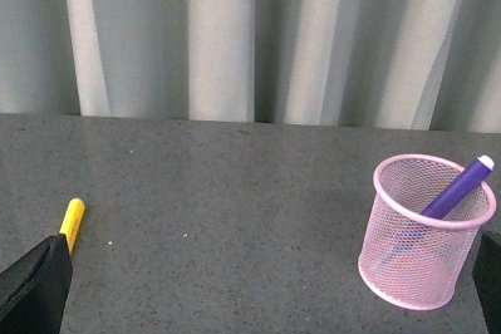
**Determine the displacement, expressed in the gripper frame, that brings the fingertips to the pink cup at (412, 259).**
right 13.7 cm, down 19.5 cm, forward 21.0 cm

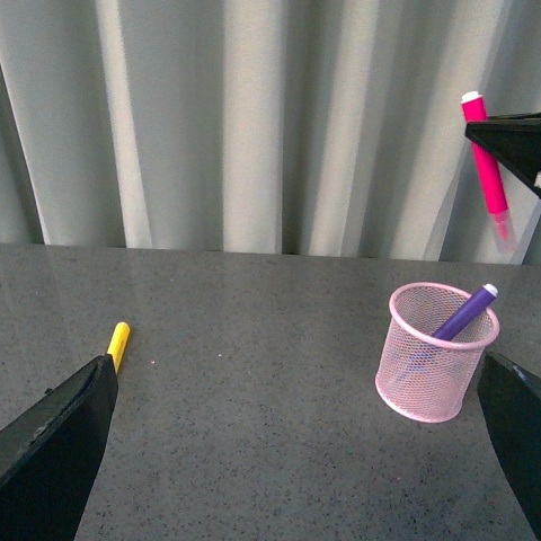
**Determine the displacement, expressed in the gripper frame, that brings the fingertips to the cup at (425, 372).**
right 13.9 cm, down 19.0 cm, forward 21.0 cm

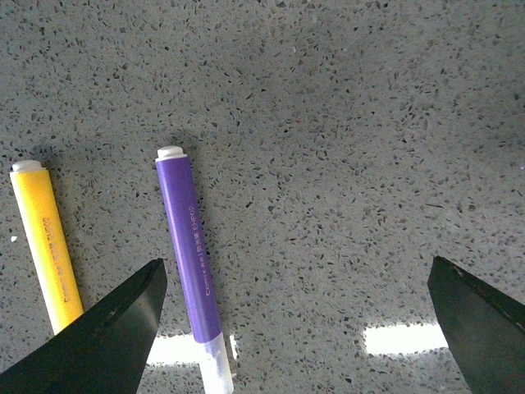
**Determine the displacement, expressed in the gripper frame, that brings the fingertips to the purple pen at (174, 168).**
left 4.9 cm, up 0.7 cm, forward 6.1 cm

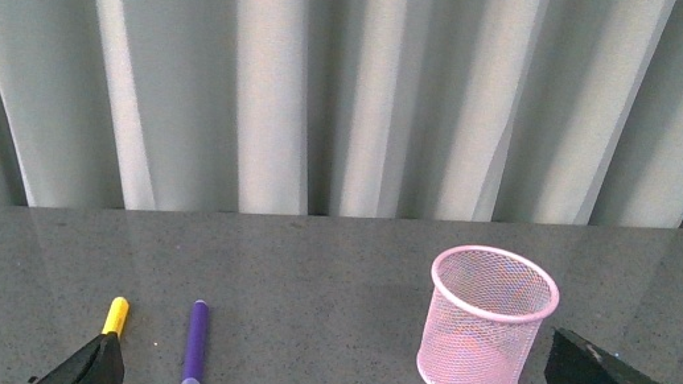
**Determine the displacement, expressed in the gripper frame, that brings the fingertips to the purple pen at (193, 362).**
left 7.9 cm, down 23.2 cm, forward 24.7 cm

